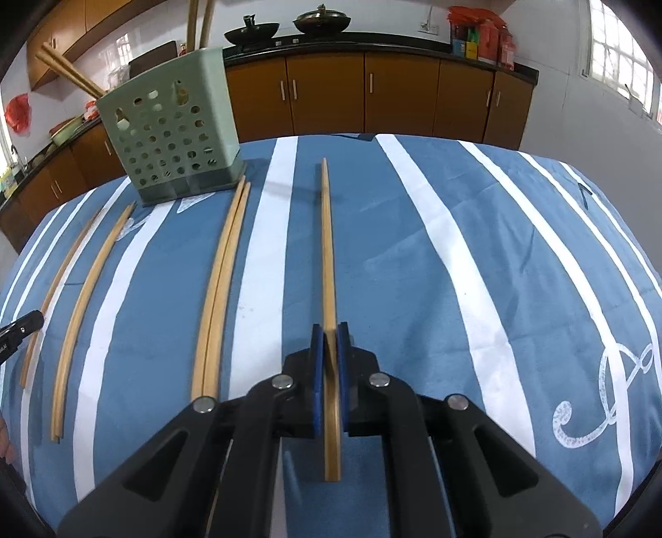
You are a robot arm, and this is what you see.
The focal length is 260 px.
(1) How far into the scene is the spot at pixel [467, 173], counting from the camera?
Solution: 0.247 m
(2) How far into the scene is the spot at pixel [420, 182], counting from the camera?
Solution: 0.228 m
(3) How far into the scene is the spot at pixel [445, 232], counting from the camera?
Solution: 0.181 m
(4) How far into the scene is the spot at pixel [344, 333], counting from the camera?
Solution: 0.108 m
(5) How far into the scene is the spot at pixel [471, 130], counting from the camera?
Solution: 1.235 m
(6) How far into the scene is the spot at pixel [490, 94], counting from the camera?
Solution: 1.023 m
